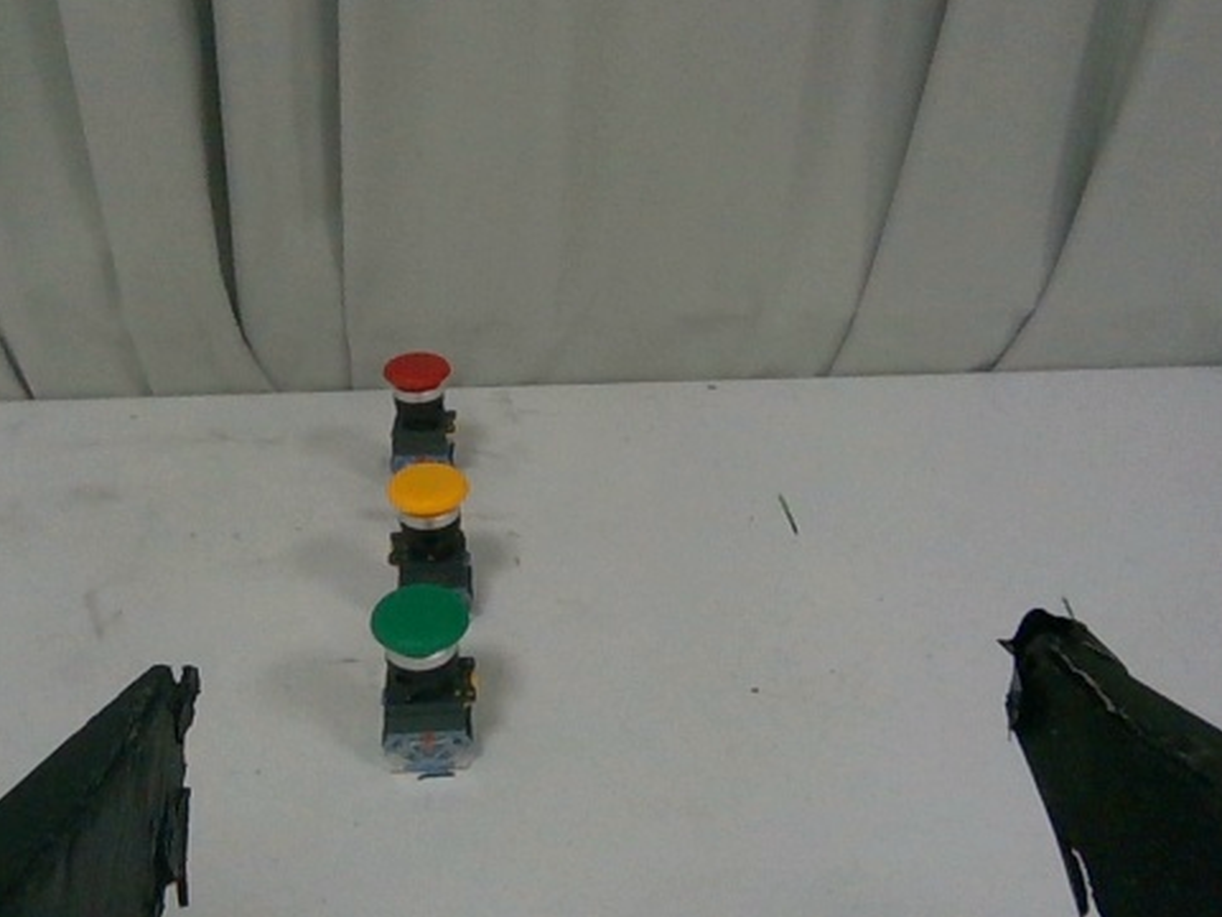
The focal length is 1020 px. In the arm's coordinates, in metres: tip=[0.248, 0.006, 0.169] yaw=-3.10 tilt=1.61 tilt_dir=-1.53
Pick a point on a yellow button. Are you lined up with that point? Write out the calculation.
Yellow button: pixel (421, 492)
Where the gripper would land, going straight down: below the image
Error right in the image ≈ -0.039 m
Error up in the image ≈ 0.328 m
Image right, in the arm's axes = (cos(yaw), sin(yaw)) = (cos(-3.10), sin(-3.10)) = (-0.999, -0.042)
Image up, in the arm's axes = (-sin(yaw), cos(yaw)) = (0.042, -0.999)
Move = error right × image right + error up × image up = -0.039 × (-0.999, -0.042) + 0.328 × (0.042, -0.999) = (0.053, -0.326) m
Goal = tip + move = (0.248, 0.006) + (0.053, -0.326) = (0.301, -0.320) m
Distance to move = √(0.053² + (-0.326)²) = 0.330 m
Lined up (within 0.02 m)? 0.330 ≥ 0.02, so no
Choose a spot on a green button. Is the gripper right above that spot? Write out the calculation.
Green button: pixel (421, 620)
Where the gripper would land, going straight down: below the image
Error right in the image ≈ -0.035 m
Error up in the image ≈ 0.240 m
Image right, in the arm's axes = (cos(yaw), sin(yaw)) = (cos(-3.10), sin(-3.10)) = (-0.999, -0.042)
Image up, in the arm's axes = (-sin(yaw), cos(yaw)) = (0.042, -0.999)
Move = error right × image right + error up × image up = -0.035 × (-0.999, -0.042) + 0.240 × (0.042, -0.999) = (0.045, -0.238) m
Goal = tip + move = (0.248, 0.006) + (0.045, -0.238) = (0.293, -0.232) m
Distance to move = √(0.045² + (-0.238)²) = 0.242 m
Lined up (within 0.02 m)? 0.242 ≥ 0.02, so no
